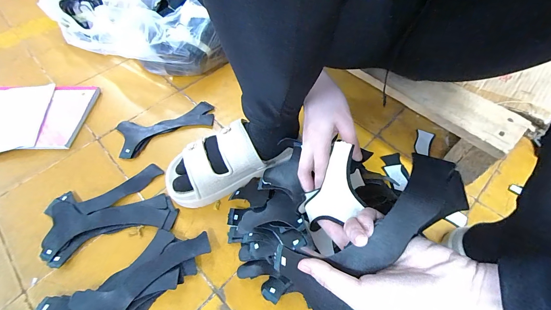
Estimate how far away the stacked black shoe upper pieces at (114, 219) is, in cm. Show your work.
Opposite edges: (40, 256), (178, 210)
Real size ~ 24.8 cm
Apparent size = sqrt((178 - 40)**2 + (256 - 210)**2) = 145 px
Focal length ~ 270 px
Depth = focal length * real size / apparent size = 270 * 24.8 / 145 = 46.2 cm
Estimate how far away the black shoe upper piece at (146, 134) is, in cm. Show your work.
Opposite edges: (124, 141), (214, 118)
Real size ~ 19.7 cm
Apparent size = sqrt((214 - 124)**2 + (141 - 118)**2) = 93 px
Depth = focal length * real size / apparent size = 270 * 19.7 / 93 = 57.2 cm
